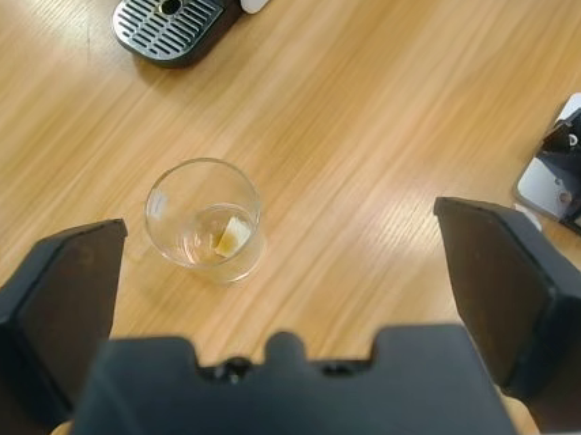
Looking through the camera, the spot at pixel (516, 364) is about 82 millimetres away.
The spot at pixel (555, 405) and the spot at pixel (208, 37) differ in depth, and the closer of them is the spot at pixel (555, 405).
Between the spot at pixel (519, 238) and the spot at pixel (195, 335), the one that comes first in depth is the spot at pixel (519, 238).
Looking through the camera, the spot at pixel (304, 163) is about 349 millimetres away.
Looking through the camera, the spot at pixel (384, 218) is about 333 millimetres away.
